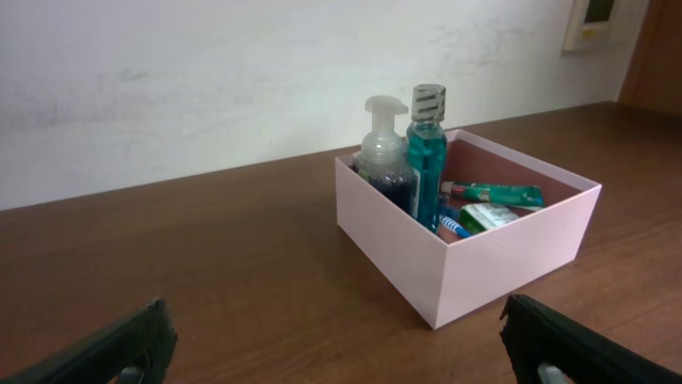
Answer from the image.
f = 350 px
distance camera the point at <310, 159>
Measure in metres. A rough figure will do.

That's 0.64 m.

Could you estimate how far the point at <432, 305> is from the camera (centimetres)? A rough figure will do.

29 cm.

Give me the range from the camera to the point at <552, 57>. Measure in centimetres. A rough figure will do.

About 78 cm.

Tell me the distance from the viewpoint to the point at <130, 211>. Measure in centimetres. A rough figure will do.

It's roughly 49 cm from the lens.

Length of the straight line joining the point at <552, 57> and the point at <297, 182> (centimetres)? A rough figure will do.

approx 67 cm

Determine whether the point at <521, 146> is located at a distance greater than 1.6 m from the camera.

No.

